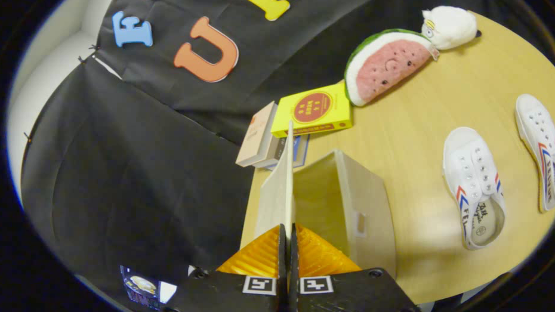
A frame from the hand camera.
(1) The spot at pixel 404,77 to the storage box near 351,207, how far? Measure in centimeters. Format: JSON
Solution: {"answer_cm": 44.0}
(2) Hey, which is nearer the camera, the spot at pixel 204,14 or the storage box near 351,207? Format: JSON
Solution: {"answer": "storage box near 351,207"}
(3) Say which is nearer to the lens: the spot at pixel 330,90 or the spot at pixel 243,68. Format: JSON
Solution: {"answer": "spot at pixel 330,90"}
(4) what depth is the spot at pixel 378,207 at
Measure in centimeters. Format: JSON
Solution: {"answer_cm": 26.6}
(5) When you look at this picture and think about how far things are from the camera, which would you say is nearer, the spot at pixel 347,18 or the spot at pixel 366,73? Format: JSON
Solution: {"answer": "spot at pixel 366,73"}
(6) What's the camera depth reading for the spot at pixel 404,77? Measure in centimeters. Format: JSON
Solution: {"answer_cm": 39.2}
